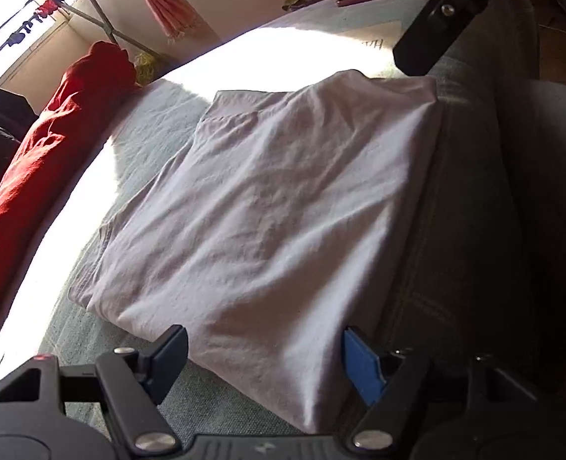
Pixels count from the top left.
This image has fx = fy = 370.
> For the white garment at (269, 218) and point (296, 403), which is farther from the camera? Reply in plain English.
Probably the white garment at (269, 218).
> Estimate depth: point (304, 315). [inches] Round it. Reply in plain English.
It's 7 in away.
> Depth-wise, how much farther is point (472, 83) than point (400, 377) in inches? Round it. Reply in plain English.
That's about 6 in.
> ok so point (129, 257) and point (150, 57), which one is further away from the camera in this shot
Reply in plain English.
I think point (150, 57).
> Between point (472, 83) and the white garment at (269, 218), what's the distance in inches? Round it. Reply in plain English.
Around 8 in.
